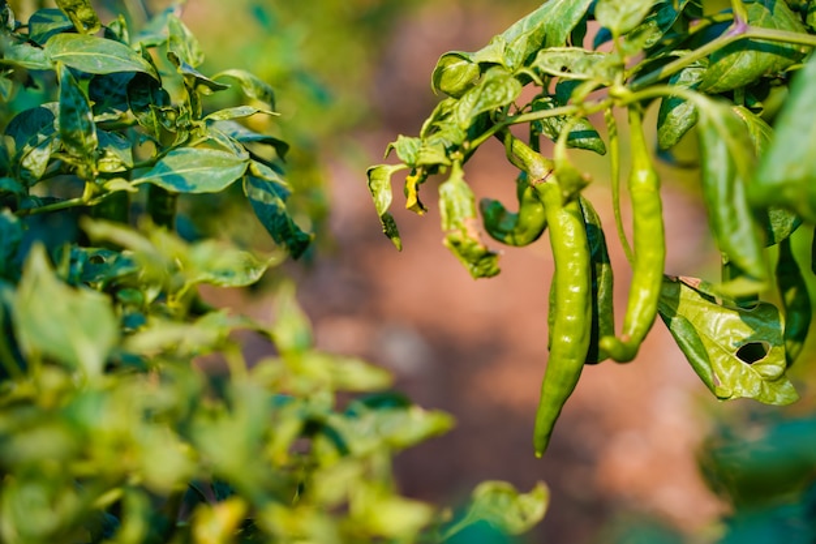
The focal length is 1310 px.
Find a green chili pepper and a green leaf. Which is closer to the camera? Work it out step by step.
Green chili pepper: pixel (565, 309), depth ≈ 44.8 cm
Green leaf: pixel (730, 188), depth ≈ 38.4 cm
Compare the depths: 38.4 < 44.8
Answer: green leaf
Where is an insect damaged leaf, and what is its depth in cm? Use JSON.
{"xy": [728, 342], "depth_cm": 46.8}
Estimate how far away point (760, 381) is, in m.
0.46
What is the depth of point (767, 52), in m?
0.45
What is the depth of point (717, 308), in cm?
47.3
